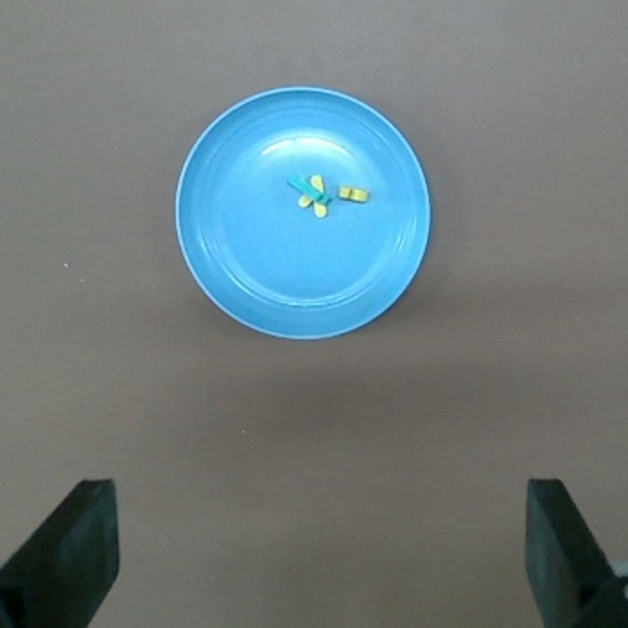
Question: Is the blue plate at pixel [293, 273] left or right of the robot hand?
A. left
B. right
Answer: A

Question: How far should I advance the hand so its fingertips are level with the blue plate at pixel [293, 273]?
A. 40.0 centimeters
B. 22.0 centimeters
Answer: A

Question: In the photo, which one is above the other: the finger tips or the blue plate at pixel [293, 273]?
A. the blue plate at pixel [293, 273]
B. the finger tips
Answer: A

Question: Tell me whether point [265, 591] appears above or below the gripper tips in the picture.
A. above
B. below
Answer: B

